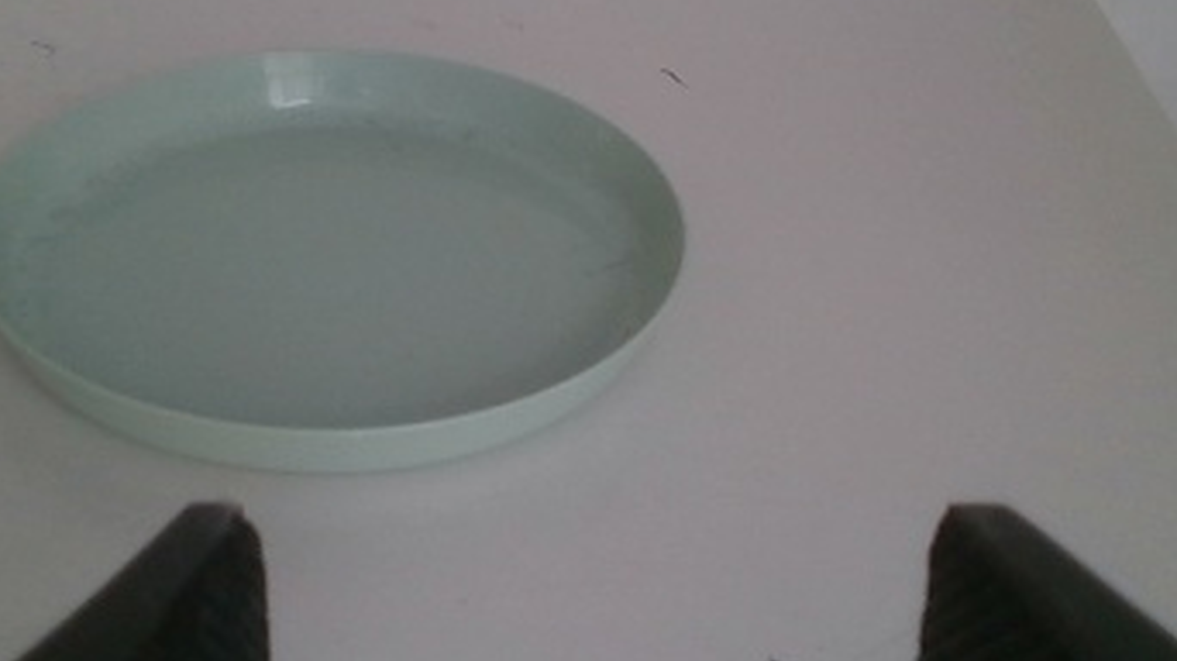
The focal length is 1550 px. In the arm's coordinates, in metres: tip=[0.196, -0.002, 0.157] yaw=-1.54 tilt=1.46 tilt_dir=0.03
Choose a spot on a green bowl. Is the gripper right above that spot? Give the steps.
Green bowl: at (325, 263)
Where the gripper would land: below the picture
Gap right in the picture ≈ -0.055 m
Gap up in the picture ≈ 0.271 m
Picture right, in the arm's axes = (cos(yaw), sin(yaw)) = (cos(-1.54), sin(-1.54)) = (0.031, -1.000)
Picture up, in the arm's axes = (-sin(yaw), cos(yaw)) = (1.000, 0.031)
Move = gap right * picture right + gap up * picture up = -0.055 * (0.031, -1.000) + 0.271 * (1.000, 0.031) = (0.269, 0.063) m
New position = tip + move = (0.196, -0.002) + (0.269, 0.063) = (0.465, 0.061) m
Length of the move = sqrt(0.269^2 + 0.063^2) = 0.276 m
Lined up (within 0.02 m)? 0.276 >= 0.02, so no
